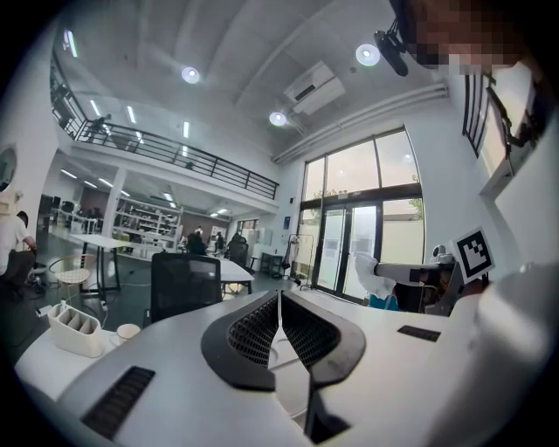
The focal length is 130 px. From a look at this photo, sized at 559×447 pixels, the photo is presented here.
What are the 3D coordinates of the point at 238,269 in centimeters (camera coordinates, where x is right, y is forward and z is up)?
(-53.8, 174.2, -63.0)

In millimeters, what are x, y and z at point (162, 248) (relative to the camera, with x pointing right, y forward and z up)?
(-3879, 3591, -817)

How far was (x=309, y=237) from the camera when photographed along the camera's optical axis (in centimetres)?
404.6

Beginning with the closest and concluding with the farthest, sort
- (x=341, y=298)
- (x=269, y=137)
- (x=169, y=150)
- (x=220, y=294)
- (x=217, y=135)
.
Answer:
(x=220, y=294)
(x=341, y=298)
(x=169, y=150)
(x=217, y=135)
(x=269, y=137)

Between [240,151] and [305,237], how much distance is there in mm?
4049

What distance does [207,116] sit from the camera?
3.574 metres

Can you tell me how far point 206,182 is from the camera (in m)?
3.717

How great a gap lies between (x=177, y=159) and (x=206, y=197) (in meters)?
1.779

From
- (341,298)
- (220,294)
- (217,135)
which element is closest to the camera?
(220,294)

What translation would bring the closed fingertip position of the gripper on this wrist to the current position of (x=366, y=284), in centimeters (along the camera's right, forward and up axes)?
(15.6, 9.3, -5.7)

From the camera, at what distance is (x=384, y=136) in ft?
8.736

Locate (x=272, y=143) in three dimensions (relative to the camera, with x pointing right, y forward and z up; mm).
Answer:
(-233, 5160, 3500)

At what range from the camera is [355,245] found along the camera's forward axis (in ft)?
9.652

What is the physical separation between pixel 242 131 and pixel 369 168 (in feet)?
15.124

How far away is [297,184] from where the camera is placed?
183.37 inches

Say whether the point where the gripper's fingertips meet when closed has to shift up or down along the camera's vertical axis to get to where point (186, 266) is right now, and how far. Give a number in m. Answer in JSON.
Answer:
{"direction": "down", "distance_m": 0.237}

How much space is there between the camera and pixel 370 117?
256.6 centimetres

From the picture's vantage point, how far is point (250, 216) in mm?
6305

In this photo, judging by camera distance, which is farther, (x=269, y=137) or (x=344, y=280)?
(x=269, y=137)

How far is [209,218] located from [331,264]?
5583 mm

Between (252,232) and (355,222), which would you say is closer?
(355,222)

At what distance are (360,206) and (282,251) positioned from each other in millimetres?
2813

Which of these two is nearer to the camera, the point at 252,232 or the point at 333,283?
the point at 333,283

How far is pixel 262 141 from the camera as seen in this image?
4.932m

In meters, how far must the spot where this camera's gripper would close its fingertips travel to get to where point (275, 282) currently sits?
4.034

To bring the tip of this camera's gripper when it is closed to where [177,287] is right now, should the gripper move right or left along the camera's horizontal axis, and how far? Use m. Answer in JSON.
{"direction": "left", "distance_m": 0.643}

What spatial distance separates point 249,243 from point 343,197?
13.959 feet
